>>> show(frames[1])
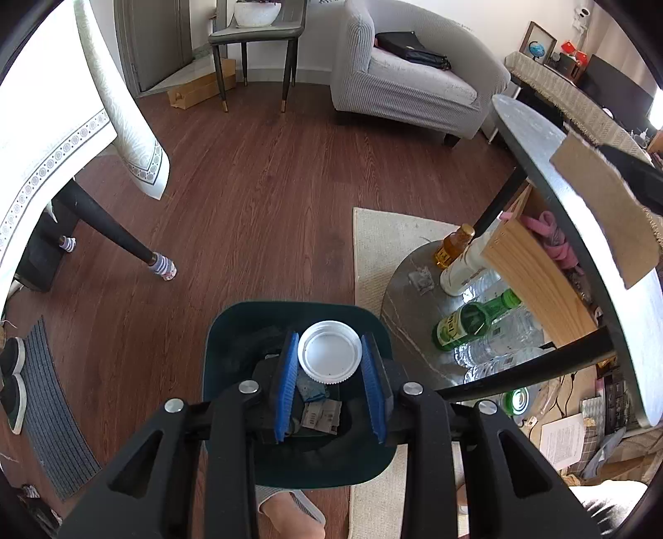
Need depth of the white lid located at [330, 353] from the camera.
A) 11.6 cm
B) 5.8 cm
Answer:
A
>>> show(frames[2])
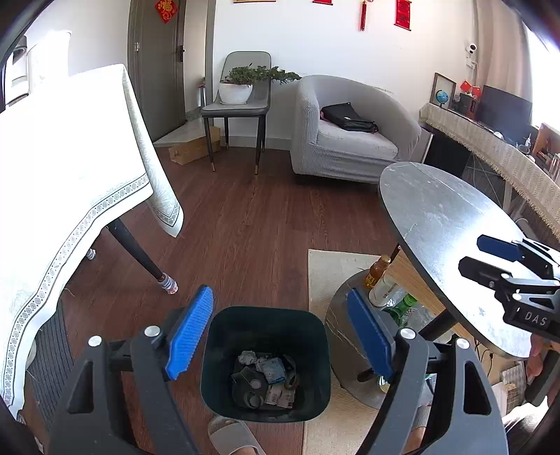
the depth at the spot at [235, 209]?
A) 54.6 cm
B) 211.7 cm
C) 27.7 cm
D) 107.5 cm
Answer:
D
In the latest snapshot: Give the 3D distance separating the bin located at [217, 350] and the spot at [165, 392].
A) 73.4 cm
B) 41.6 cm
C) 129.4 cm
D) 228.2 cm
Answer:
B
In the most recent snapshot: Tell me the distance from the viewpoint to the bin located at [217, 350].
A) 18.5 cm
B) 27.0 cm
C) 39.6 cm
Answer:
C
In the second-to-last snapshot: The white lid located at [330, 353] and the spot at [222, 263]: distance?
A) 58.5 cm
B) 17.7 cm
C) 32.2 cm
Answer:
A
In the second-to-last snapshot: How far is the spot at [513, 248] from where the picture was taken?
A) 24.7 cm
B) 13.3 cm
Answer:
A
